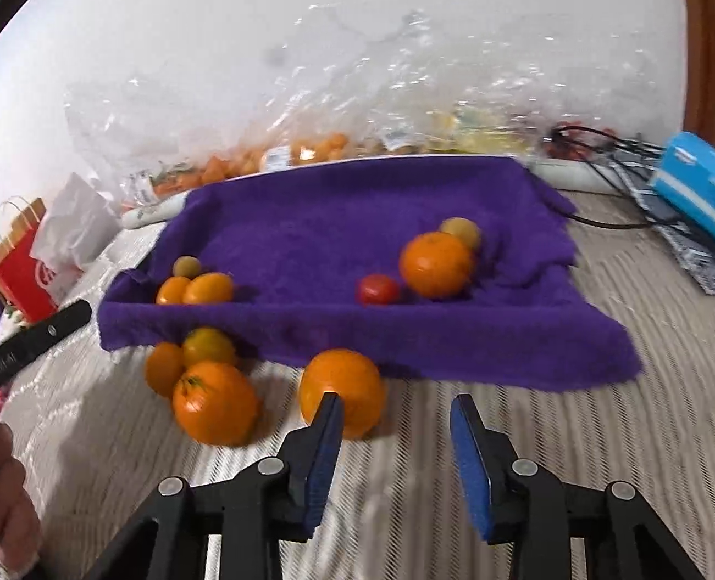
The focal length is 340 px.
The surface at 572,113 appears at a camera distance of 291 mm.
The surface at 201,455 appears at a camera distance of 154 mm.
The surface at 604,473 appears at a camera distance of 103 mm.
